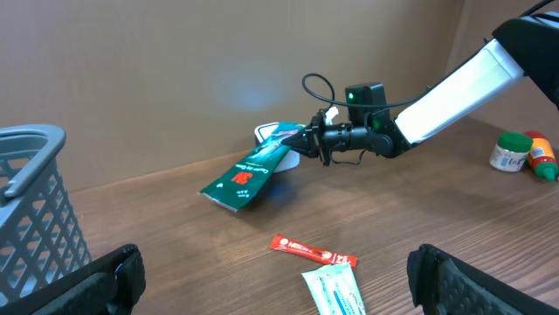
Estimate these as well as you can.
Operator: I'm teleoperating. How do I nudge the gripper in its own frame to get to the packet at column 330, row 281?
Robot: Right 0.078 meters, down 0.289 meters, forward 0.237 meters.
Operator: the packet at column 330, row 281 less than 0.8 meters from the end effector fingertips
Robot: Yes.
